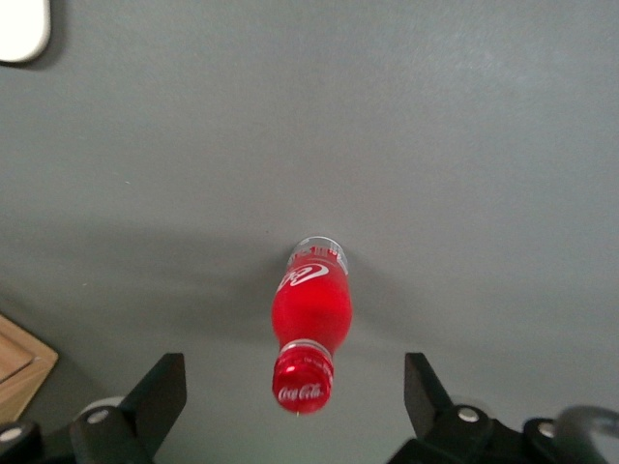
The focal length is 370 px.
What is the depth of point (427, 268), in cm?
34.2
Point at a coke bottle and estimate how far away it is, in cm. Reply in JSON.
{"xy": [312, 308], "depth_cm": 21.1}
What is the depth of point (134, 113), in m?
0.321
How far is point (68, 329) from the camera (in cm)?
36.9
